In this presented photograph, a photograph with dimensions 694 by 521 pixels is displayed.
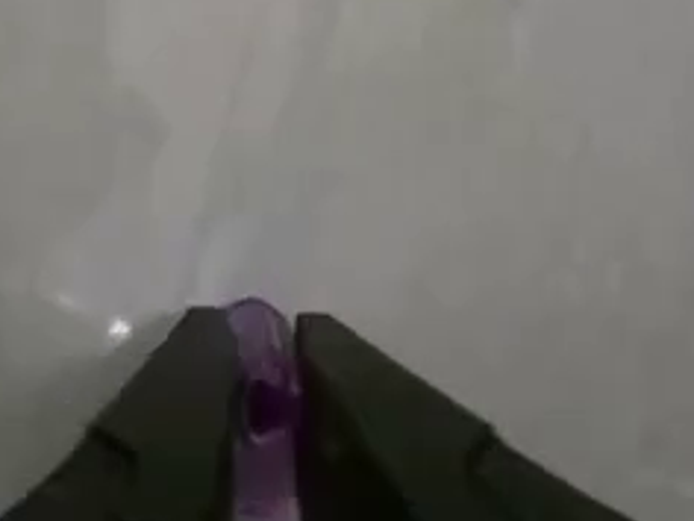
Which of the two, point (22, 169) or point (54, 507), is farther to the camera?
point (22, 169)

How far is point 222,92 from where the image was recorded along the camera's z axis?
11.5 cm

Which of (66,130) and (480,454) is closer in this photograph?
(480,454)

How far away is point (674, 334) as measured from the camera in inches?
5.41

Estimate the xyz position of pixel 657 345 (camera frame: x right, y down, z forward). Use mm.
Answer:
(40, 11, 136)

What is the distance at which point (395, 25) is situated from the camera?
0.415 ft

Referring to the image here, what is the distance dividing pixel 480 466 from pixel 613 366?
6.4 centimetres

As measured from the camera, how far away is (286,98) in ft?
0.389

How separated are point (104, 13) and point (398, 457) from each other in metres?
0.066

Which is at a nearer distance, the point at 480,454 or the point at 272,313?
the point at 480,454

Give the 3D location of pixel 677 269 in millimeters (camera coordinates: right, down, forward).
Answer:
(44, 1, 139)

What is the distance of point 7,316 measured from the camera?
10.1 centimetres

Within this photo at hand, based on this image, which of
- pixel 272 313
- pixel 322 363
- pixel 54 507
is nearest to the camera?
pixel 54 507

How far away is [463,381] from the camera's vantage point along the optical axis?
124mm

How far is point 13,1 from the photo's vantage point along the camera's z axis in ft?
0.347

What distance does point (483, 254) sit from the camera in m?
0.127

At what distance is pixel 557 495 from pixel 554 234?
65 millimetres

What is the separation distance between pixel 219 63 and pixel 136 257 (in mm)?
26

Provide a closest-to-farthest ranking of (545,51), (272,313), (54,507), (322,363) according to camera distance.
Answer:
1. (54,507)
2. (322,363)
3. (272,313)
4. (545,51)

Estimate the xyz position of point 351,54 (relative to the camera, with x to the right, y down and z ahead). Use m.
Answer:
(0.000, -0.027, 0.123)

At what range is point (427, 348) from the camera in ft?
0.401

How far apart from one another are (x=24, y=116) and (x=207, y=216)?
0.080 ft

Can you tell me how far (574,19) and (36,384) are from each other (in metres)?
0.088
